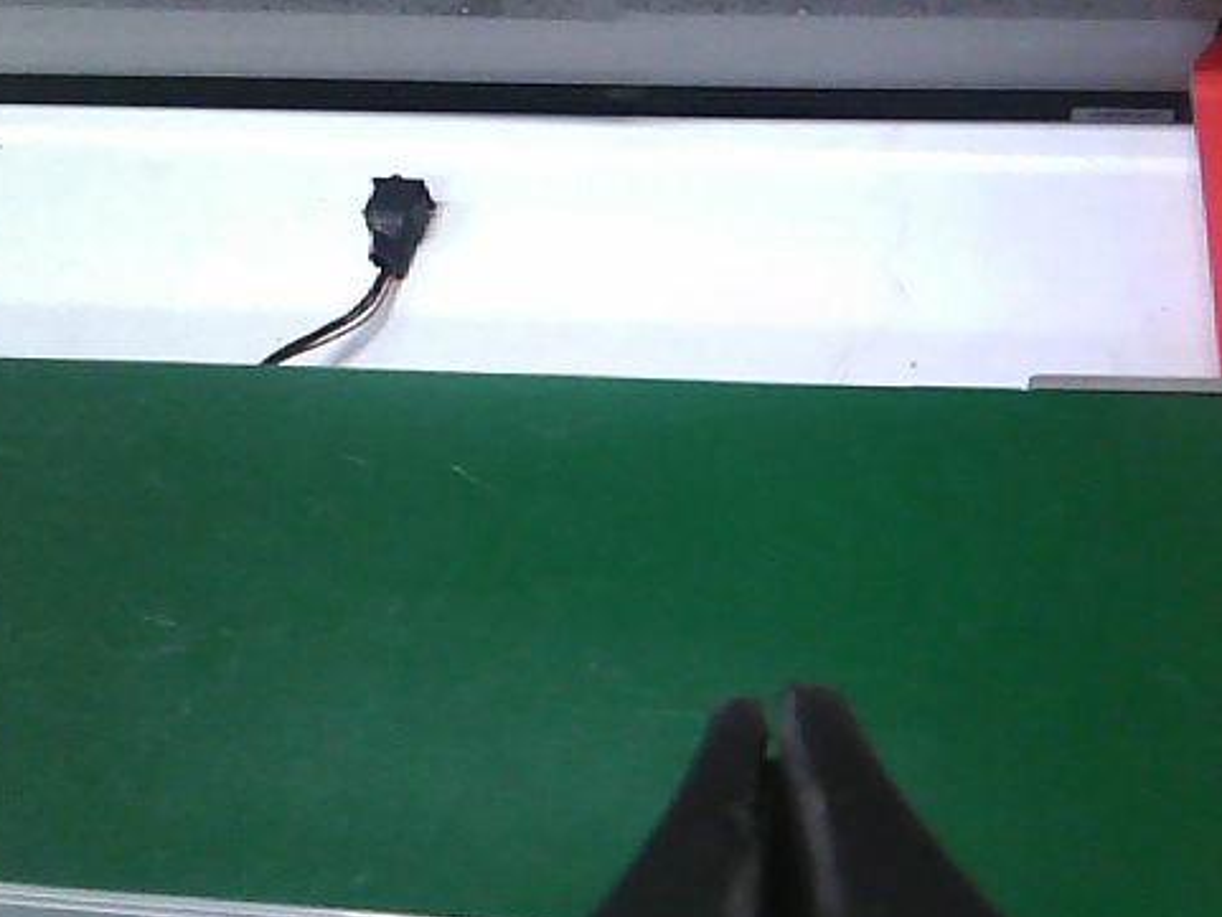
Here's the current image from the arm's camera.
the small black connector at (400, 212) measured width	0.9 inches
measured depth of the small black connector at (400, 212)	18.4 inches
